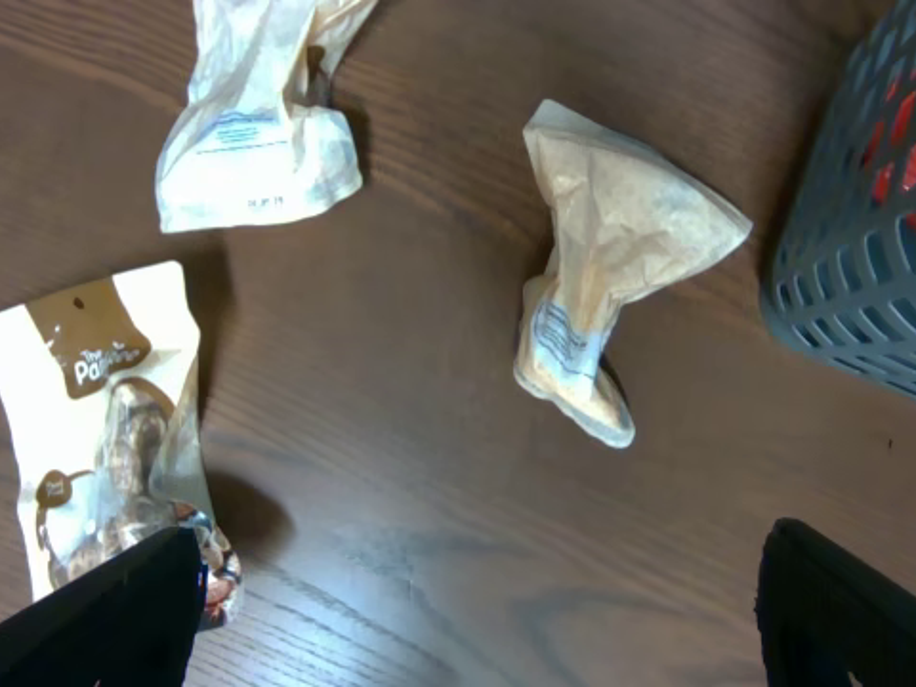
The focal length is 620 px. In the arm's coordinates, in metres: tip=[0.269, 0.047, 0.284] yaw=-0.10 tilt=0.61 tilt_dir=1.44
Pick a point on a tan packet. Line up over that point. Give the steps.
Tan packet: at (651, 228)
Going straight down, the gripper lands at: (427, 470)
Gap right in the image ≈ 0.133 m
Gap up in the image ≈ 0.146 m
Image right, in the arm's axes = (cos(yaw), sin(yaw)) = (cos(-0.10), sin(-0.10)) = (0.995, -0.100)
Image up, in the arm's axes = (-sin(yaw), cos(yaw)) = (0.100, 0.995)
Move = gap right × image right + gap up × image up = 0.133 × (0.995, -0.100) + 0.146 × (0.100, 0.995) = (0.147, 0.132) m
New position = tip + move = (0.269, 0.047) + (0.147, 0.132) = (0.416, 0.179) m
Length of the move = √(0.147² + 0.132²) = 0.198 m
Lined up before moving (within 0.02 m)? 0.198 ≥ 0.02, so no
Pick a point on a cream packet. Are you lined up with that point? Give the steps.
Cream packet: at (256, 163)
Going straight down, the gripper lands at: (427, 470)
Gap right in the image ≈ -0.102 m
Gap up in the image ≈ 0.178 m
Image right, in the arm's axes = (cos(yaw), sin(yaw)) = (cos(-0.10), sin(-0.10)) = (0.995, -0.100)
Image up, in the arm's axes = (-sin(yaw), cos(yaw)) = (0.100, 0.995)
Move = gap right × image right + gap up × image up = -0.102 × (0.995, -0.100) + 0.178 × (0.100, 0.995) = (-0.084, 0.187) m
New position = tip + move = (0.269, 0.047) + (-0.084, 0.187) = (0.185, 0.234) m
Length of the move = √((-0.084)² + 0.187²) = 0.205 m
Lined up (within 0.02 m)? 0.205 ≥ 0.02, so no
